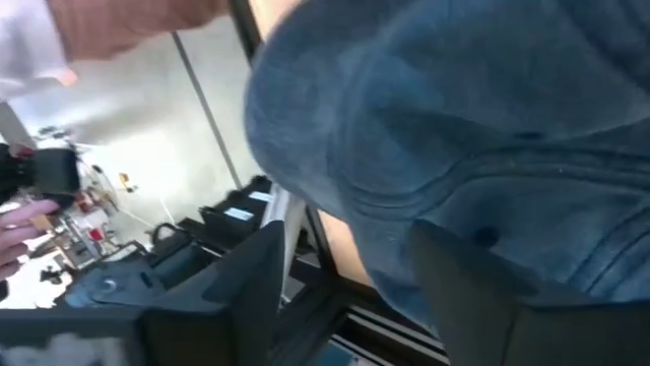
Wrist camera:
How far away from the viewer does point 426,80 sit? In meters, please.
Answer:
approx. 0.11 meters
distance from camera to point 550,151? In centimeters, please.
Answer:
approx. 10 centimeters
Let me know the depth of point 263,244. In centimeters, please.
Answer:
approx. 8 centimeters
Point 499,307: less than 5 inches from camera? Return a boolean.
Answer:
true
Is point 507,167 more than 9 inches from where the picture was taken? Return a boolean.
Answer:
false
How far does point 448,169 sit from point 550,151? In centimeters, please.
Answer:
approx. 3 centimeters
